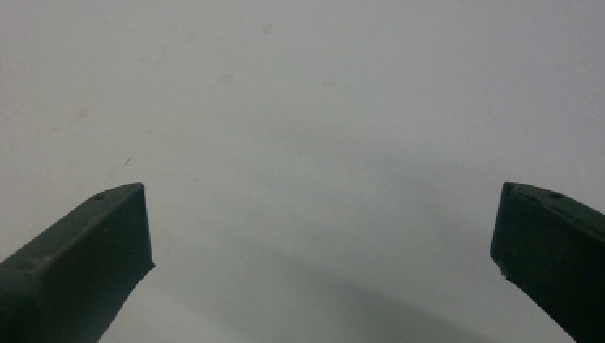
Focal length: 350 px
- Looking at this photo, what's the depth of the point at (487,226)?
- Somewhere near 14.7 centimeters.
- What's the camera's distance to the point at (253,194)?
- Maybe 16.6 centimeters.
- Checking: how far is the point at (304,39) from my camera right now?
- The point at (304,39) sits about 20.7 centimeters away.
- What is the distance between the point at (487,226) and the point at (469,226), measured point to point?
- Around 0.7 centimeters.
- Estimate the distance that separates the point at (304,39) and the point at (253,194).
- Around 10.0 centimeters, point to point.
